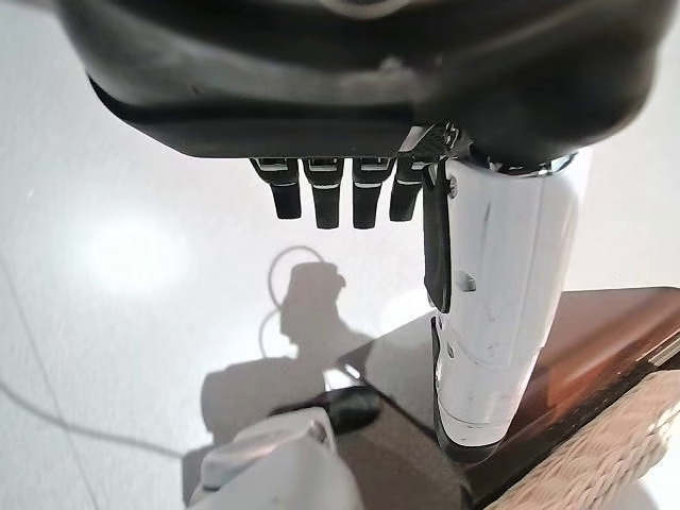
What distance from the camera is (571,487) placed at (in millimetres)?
194

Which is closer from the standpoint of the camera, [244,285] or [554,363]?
[554,363]

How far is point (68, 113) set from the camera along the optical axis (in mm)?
613

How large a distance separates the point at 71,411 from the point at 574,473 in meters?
0.62

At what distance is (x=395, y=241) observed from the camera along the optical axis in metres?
0.64

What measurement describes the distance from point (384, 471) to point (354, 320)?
0.23m

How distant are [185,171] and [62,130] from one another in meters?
0.22

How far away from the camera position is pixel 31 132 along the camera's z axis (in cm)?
59.1

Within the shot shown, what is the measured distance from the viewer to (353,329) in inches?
23.15

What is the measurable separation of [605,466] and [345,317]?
427 millimetres

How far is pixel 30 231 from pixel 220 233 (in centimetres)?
28.9

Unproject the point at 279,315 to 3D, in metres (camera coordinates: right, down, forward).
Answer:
(-0.117, 0.111, 0.578)

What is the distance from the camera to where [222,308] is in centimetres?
56.6

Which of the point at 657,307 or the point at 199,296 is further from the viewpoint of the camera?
the point at 199,296

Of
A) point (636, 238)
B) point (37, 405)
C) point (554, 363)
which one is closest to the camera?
point (554, 363)

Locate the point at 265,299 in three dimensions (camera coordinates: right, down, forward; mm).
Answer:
(-143, 85, 580)

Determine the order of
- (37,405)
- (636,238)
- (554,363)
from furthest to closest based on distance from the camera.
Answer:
1. (636,238)
2. (37,405)
3. (554,363)

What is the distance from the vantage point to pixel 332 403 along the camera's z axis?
21.41 inches

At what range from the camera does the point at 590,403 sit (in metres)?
0.26

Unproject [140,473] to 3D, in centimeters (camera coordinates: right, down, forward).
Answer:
(-29.9, 32.1, 49.0)

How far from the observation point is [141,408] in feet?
1.68

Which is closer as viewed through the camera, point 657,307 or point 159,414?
point 657,307

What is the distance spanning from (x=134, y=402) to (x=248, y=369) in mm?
166
